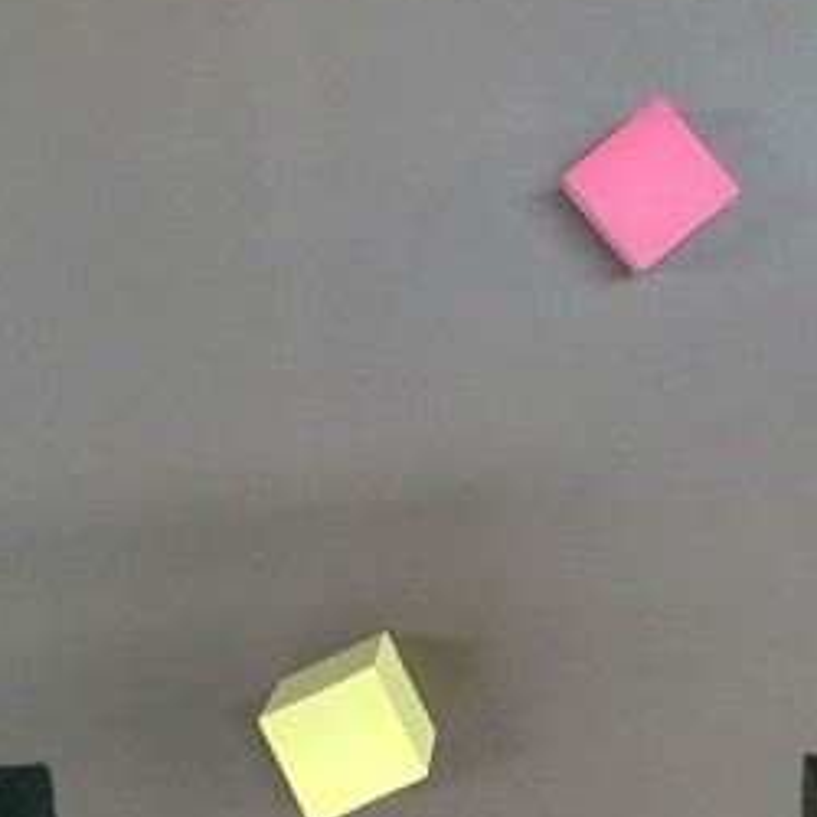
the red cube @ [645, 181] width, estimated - 0.064 meters.
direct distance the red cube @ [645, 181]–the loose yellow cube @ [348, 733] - 0.297 meters.
